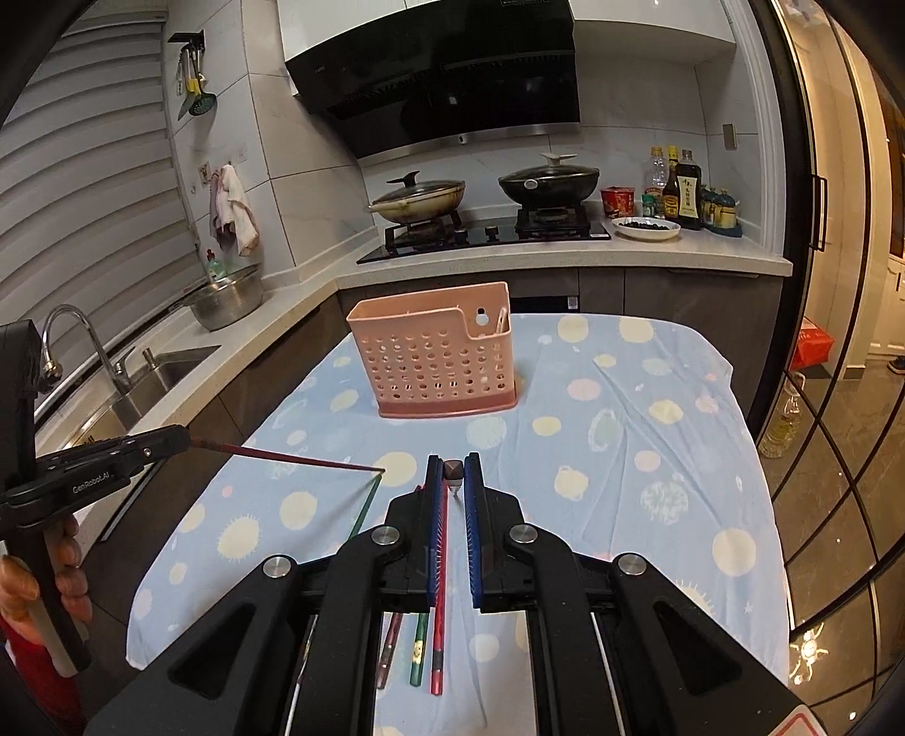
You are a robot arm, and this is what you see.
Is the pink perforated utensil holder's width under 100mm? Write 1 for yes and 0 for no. 0
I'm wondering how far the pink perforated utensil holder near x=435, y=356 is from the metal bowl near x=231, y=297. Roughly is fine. 735mm
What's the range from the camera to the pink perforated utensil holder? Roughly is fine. 399mm
